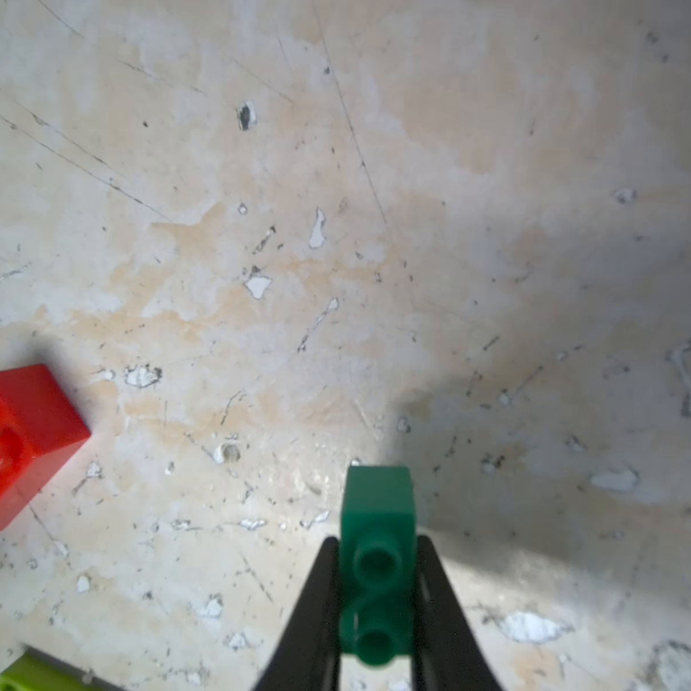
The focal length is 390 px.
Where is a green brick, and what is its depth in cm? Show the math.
Pixel: (376, 512)
Endpoints: (339, 565), (414, 566)
Span in the image = sqrt((414 - 339)^2 + (566 - 565)^2) = 75 px
Real span ≈ 1.5 cm
Distance = focal length * real span / span in the image = 390 * 1.5 / 75 = 7.8 cm
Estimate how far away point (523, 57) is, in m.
0.094
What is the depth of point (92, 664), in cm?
14.9
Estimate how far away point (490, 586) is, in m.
0.109
